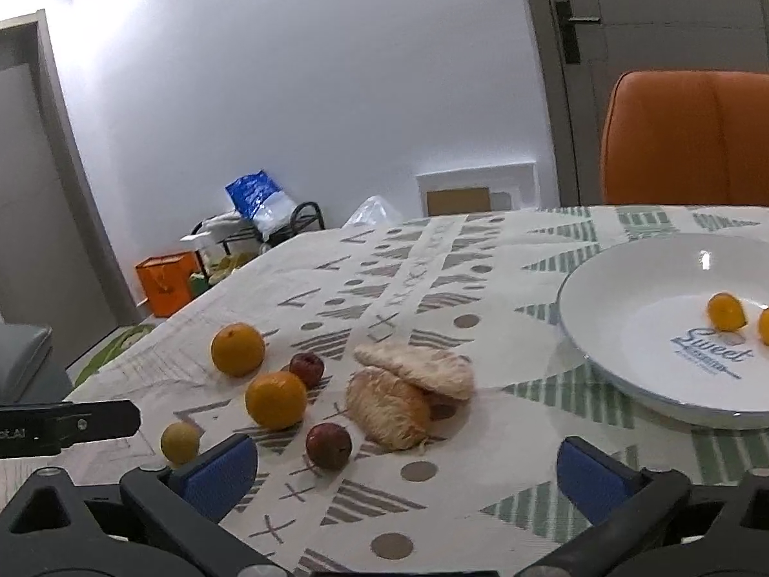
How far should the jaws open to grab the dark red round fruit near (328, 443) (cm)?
Approximately 2.4cm.
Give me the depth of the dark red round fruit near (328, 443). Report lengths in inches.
Approximately 9.5in.
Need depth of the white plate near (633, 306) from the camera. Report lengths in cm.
Approximately 30.4cm.
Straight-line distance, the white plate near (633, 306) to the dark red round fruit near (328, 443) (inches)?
Approximately 8.6in.
